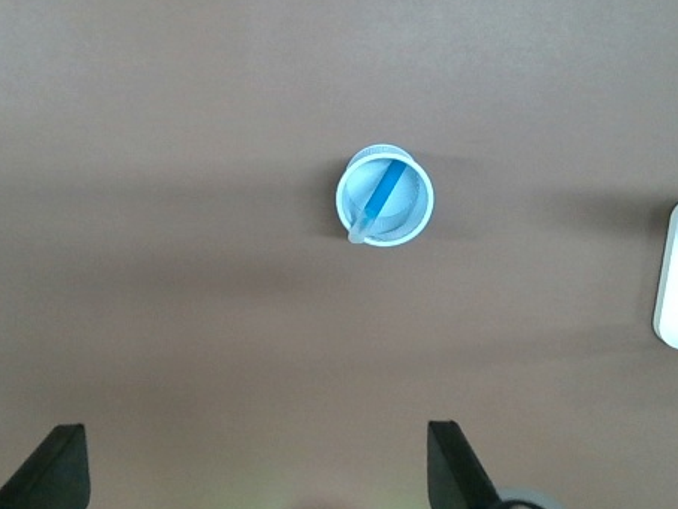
pixel (605, 26) observed depth: 583 mm.
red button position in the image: Not visible.
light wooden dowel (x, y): Light wooden dowel not visible.
true distance pixel (84, 411) to pixel (238, 357): 222 mm.
sensor-to-blue marker distance: 575 mm.
